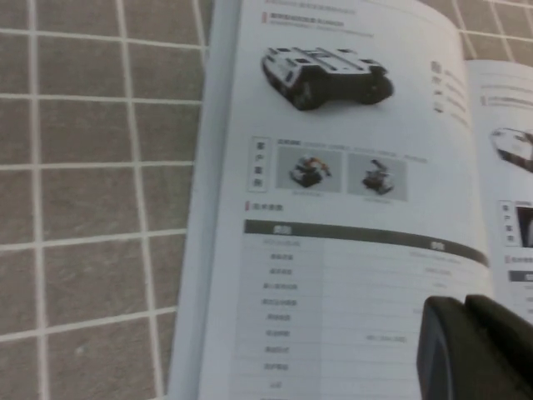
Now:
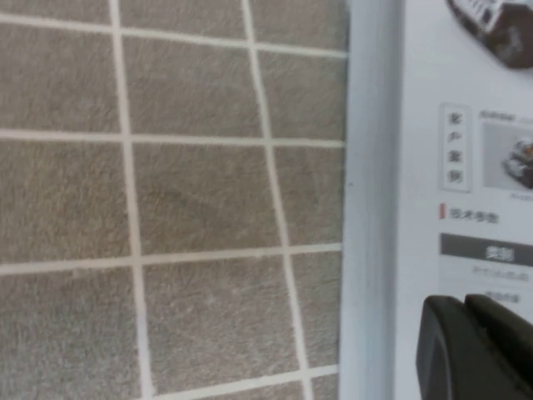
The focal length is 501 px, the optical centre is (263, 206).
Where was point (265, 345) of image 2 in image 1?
[125, 295]
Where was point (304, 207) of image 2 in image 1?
[160, 207]
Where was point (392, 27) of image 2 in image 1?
[234, 81]
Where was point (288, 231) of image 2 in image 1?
[147, 222]
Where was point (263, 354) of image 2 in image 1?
[123, 301]
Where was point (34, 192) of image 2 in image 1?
out of view
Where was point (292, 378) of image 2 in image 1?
[142, 315]
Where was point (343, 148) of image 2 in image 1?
[192, 166]
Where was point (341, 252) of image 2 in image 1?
[185, 234]
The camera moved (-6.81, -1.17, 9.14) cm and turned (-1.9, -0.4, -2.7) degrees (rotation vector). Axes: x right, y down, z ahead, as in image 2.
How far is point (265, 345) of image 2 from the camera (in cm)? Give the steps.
Same point in image 1: (125, 295)
Lens distortion: small
With the camera's turn undone = (125, 295) rotated by (1.9, 0.4, 2.7) degrees = (126, 271)
Shift in x = 126 − 265 = -139 px
Pixels from centre = 126 − 263 = -137 px
Depth = (focal length × move right − pixels from centre × move ahead) / shift = (501 × (-6.81) − (-137) × 9.14) / (-139) = (-3411.81 − (-1252.18)) / (-139) = -2159.63 / (-139) = 15.5 cm
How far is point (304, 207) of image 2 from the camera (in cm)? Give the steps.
Same point in image 1: (160, 207)
Lens distortion: small
With the camera's turn undone = (160, 207) rotated by (1.9, 0.4, 2.7) degrees = (164, 186)
Shift in x = 164 − 304 = -140 px
Pixels from centre = 164 − 263 = -99 px
Depth = (focal length × move right − pixels from centre × move ahead) / shift = (501 × (-6.81) − (-99) × 9.14) / (-140) = (-3411.81 − (-904.86)) / (-140) = -2506.95 / (-140) = 17.9 cm
